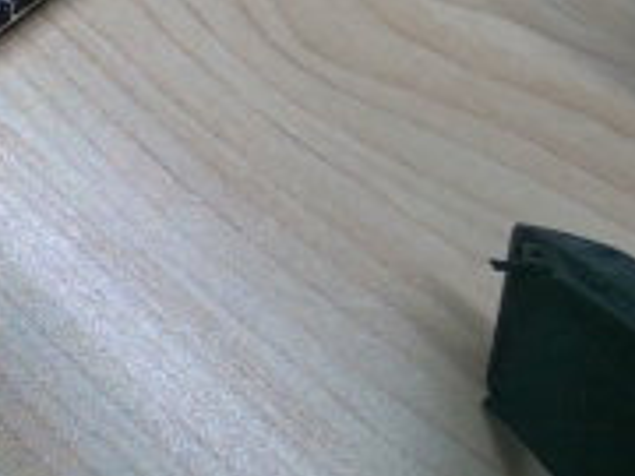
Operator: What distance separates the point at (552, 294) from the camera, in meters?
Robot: around 0.083 m
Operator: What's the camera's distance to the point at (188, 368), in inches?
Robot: around 4.1 in
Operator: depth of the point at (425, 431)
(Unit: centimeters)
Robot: around 10.7 cm
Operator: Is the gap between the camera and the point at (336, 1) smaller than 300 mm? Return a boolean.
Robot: true
